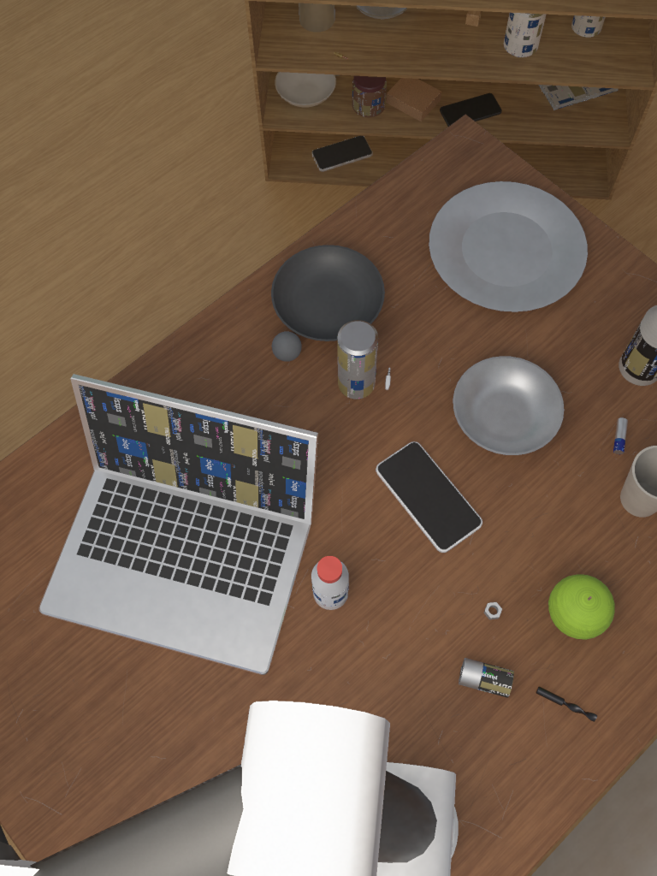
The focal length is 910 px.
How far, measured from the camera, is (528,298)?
134.1cm

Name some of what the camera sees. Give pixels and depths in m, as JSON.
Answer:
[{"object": "bottle", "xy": [330, 583], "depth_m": 1.078}, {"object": "laptop", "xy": [185, 525], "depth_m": 1.205}]

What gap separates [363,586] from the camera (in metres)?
1.180

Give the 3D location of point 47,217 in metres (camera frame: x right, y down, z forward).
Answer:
(-0.723, -0.567, 2.343)

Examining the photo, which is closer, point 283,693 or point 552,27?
point 283,693

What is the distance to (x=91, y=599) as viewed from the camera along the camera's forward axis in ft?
3.826

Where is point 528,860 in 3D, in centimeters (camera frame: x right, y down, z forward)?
(23.0, 48.5, 104.6)

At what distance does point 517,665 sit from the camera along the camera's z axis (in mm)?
1136

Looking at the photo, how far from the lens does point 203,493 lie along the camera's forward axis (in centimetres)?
121.2

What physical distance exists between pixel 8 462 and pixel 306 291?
19.40 inches

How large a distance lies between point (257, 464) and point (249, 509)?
0.105 metres

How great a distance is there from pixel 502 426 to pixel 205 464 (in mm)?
416

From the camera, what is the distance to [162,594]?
1.167m

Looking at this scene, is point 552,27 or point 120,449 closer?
point 120,449

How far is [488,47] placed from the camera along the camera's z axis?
6.730ft

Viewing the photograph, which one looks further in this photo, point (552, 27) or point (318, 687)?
point (552, 27)

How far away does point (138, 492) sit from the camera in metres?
1.224

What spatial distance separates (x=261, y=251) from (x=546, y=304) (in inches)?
43.61
